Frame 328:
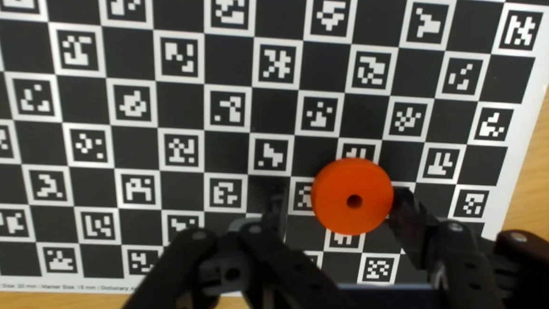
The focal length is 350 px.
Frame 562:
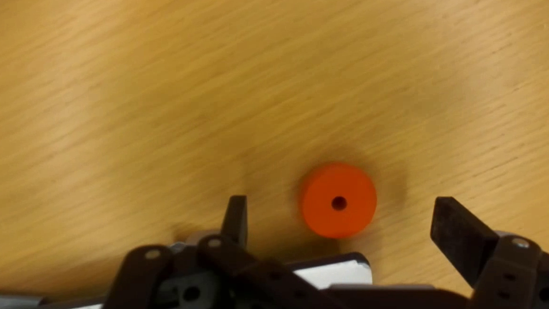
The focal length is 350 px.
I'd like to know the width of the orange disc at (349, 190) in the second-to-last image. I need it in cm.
3.7 cm
